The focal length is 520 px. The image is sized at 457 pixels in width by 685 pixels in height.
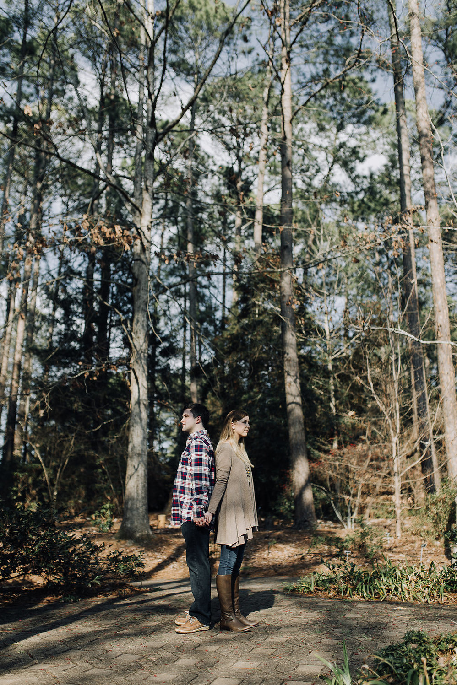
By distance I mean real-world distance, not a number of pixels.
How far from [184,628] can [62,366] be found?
15.0 metres

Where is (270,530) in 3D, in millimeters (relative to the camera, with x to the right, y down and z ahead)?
(1000, 4431, 12229)

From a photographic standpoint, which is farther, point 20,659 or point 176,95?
point 176,95

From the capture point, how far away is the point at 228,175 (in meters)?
20.4

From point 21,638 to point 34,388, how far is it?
12.1 m

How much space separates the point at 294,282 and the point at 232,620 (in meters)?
9.96

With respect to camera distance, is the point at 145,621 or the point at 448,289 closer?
the point at 145,621

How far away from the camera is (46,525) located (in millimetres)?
5567

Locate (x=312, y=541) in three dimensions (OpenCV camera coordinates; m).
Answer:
(1.50, 3.56, 9.29)

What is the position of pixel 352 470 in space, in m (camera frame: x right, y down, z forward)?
(2.73, 2.82, 11.42)

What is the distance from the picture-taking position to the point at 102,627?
13.4ft

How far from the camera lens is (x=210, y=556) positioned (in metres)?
9.32

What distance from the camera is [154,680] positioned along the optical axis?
294 cm

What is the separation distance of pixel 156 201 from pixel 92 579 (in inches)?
692

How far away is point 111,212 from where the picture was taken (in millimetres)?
10499

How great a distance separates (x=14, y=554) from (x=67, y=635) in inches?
63.1

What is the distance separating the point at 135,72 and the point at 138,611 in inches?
390

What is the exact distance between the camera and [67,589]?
217 inches

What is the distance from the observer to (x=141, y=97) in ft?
34.8

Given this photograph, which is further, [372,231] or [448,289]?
[448,289]

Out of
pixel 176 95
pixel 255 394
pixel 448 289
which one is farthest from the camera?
pixel 448 289

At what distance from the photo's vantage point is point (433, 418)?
10907 millimetres

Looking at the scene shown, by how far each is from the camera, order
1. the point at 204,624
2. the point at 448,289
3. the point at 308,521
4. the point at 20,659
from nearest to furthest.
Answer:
the point at 20,659, the point at 204,624, the point at 308,521, the point at 448,289
